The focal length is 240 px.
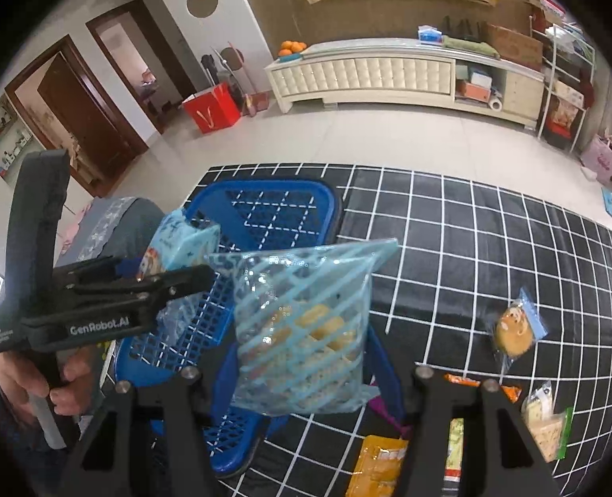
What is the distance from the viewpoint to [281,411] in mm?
94

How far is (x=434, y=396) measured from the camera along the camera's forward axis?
55mm

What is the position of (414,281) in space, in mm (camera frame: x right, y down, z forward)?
(130, 38, 269)

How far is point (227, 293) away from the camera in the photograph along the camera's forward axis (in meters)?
0.33

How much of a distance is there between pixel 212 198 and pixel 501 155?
1304 millimetres

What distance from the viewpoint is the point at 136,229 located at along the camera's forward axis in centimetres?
62.0

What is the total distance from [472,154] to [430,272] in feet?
3.39

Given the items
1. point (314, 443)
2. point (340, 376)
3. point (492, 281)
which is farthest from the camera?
point (492, 281)

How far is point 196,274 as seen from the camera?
0.483 feet

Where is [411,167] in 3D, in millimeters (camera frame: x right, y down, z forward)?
(464, -359, 960)

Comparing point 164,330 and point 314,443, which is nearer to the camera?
point 164,330

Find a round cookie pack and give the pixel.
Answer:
(517, 332)

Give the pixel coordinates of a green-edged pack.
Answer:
(549, 425)

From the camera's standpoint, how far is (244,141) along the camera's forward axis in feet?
4.87

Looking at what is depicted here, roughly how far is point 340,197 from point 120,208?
2.707 feet

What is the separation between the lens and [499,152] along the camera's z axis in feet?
2.85

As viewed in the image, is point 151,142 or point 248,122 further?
point 151,142

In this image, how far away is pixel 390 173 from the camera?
1.211 ft

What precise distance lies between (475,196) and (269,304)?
0.36m

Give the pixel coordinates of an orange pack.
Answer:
(378,469)
